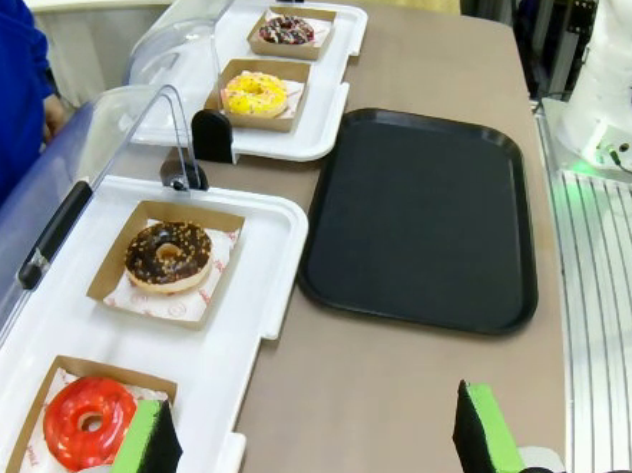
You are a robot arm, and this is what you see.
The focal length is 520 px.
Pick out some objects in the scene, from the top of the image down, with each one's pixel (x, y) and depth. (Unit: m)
chocolate donut: [280, 29]; 0.839 m
brown cardboard box: [303, 52]; 0.819 m
brown cardboard box: [295, 70]; 0.785 m
yellow donut: [257, 95]; 0.719 m
black plastic tray: [416, 218]; 0.604 m
chocolate donut: [164, 257]; 0.544 m
brown cardboard box: [111, 271]; 0.534 m
red glazed donut: [85, 426]; 0.421 m

